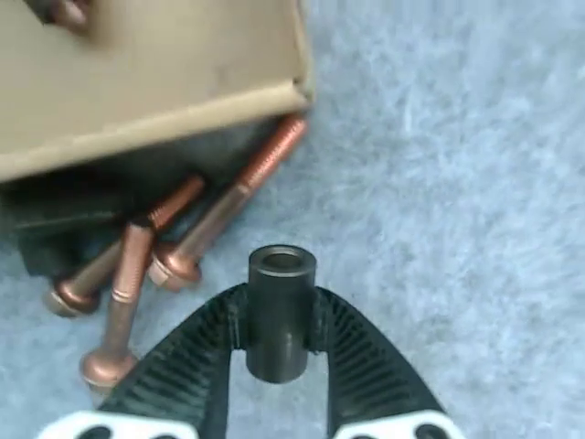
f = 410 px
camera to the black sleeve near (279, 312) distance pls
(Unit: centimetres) 11.1 cm
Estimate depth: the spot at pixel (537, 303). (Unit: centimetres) 15.0 cm
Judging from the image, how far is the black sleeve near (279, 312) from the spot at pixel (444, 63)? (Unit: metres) 0.091 m
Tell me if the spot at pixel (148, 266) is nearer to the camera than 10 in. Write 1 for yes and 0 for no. 1
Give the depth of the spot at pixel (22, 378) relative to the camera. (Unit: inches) 7.0 in
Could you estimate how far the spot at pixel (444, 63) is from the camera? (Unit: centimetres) 12.9 cm
